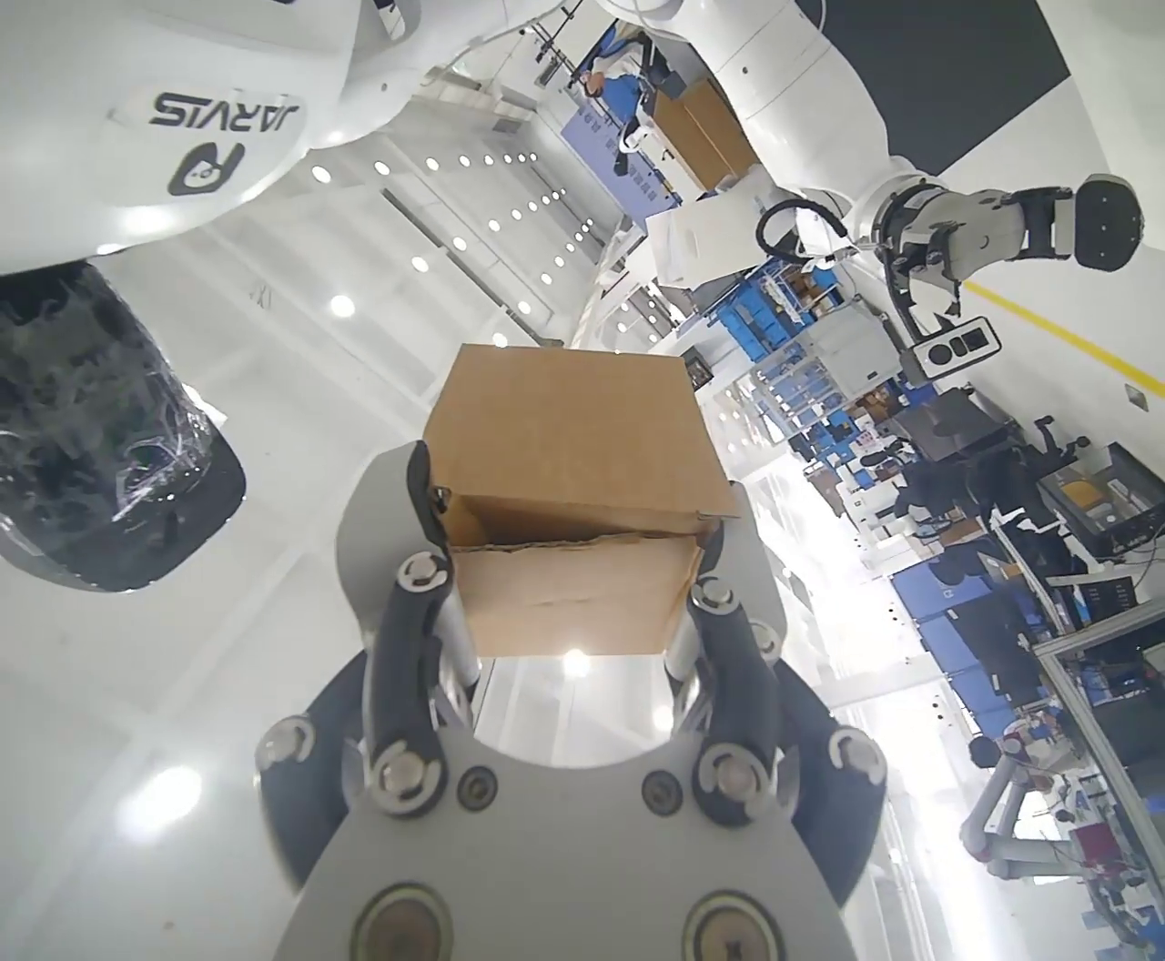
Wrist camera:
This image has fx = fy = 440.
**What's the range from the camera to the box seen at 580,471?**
Somewhere near 114 millimetres.

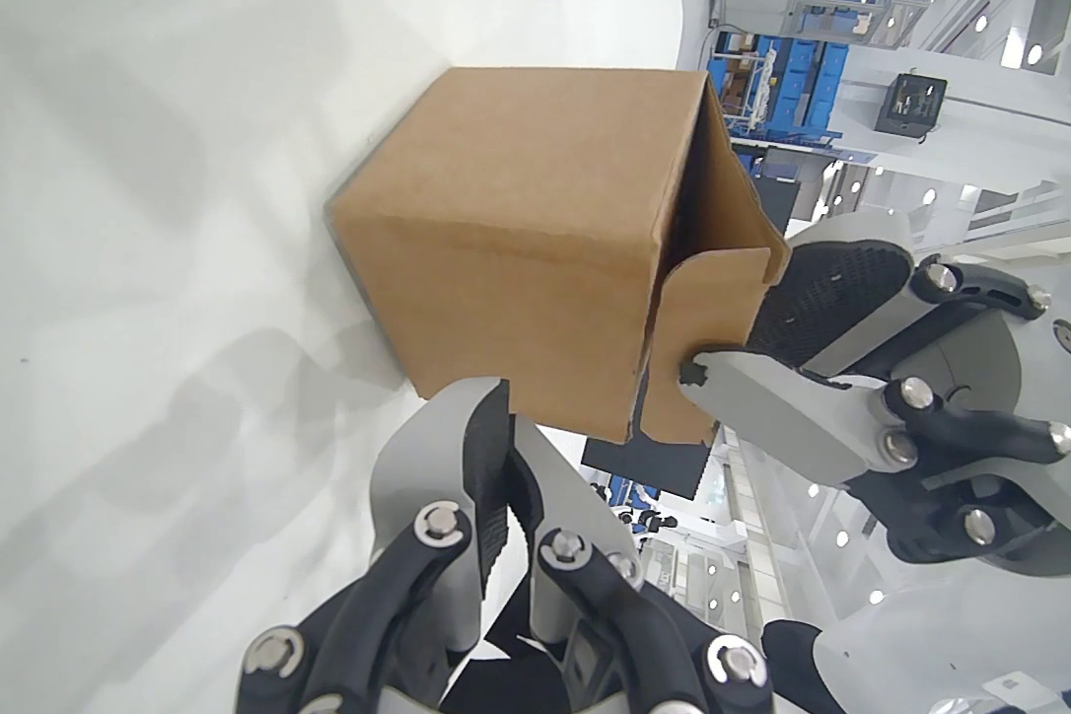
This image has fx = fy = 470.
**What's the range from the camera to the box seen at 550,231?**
Somewhere near 102 millimetres.

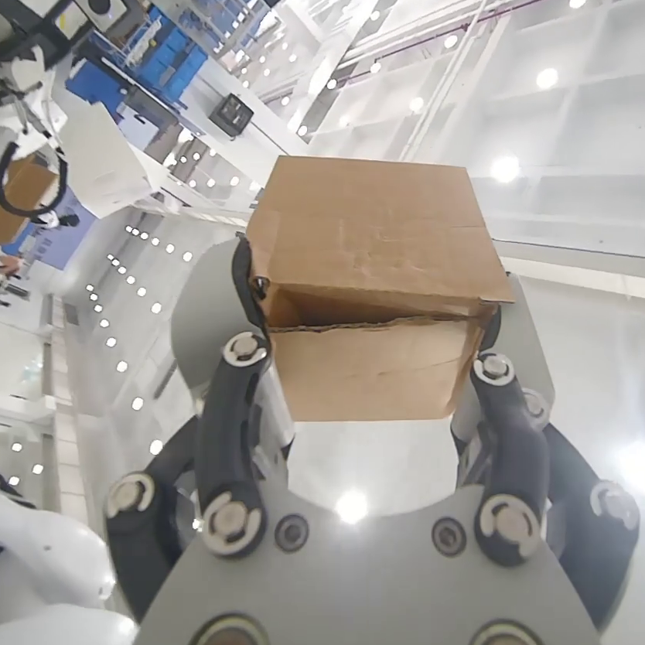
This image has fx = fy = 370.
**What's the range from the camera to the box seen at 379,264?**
Somewhere near 109 millimetres.

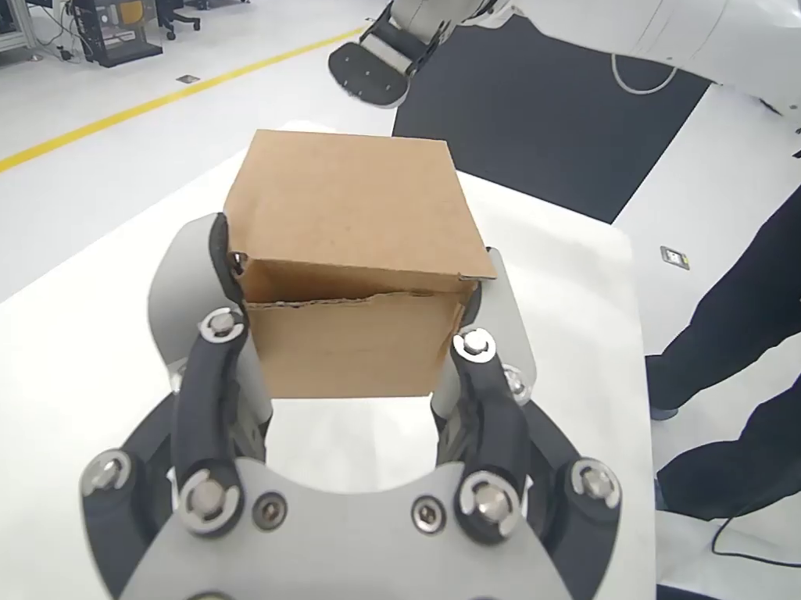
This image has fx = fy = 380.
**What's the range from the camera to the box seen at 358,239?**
Somewhere near 111 millimetres.

